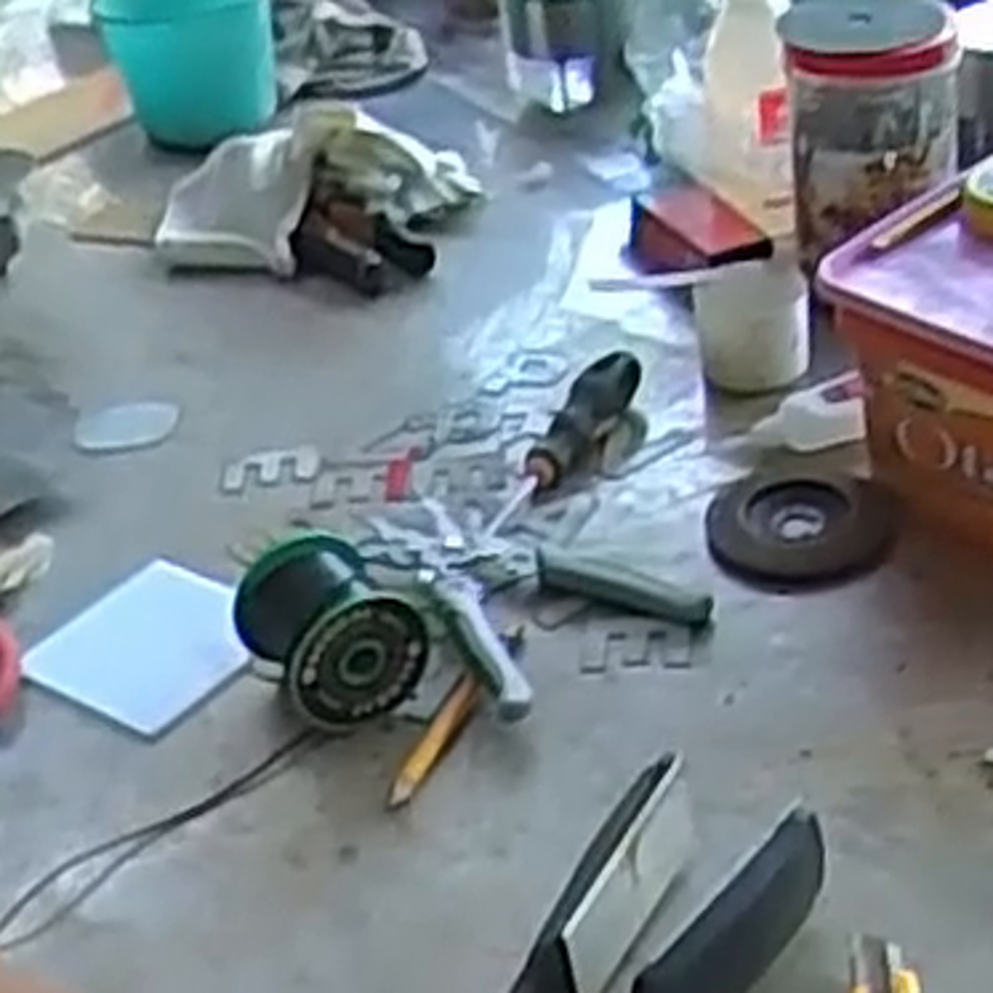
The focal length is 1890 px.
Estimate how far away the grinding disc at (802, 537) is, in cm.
100.4
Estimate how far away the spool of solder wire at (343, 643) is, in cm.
91.2
